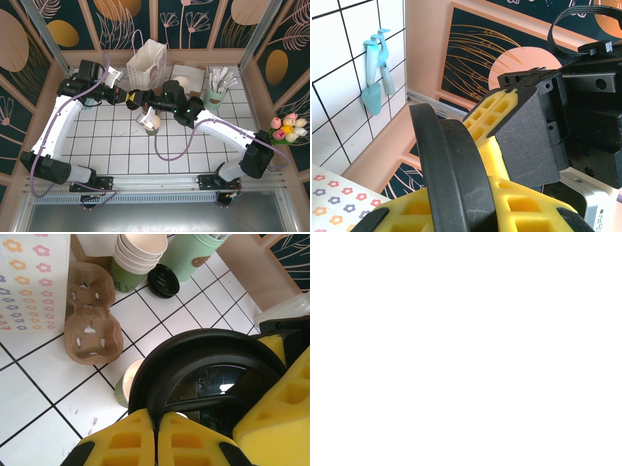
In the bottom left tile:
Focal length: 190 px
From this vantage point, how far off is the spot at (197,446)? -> 7.0 centimeters
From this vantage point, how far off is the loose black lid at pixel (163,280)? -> 50.0 centimeters
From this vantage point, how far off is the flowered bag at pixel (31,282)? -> 22.3 centimeters
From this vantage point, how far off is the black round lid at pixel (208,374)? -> 9.3 centimeters
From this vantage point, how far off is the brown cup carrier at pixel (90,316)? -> 37.3 centimeters
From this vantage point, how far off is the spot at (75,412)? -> 34.4 centimeters
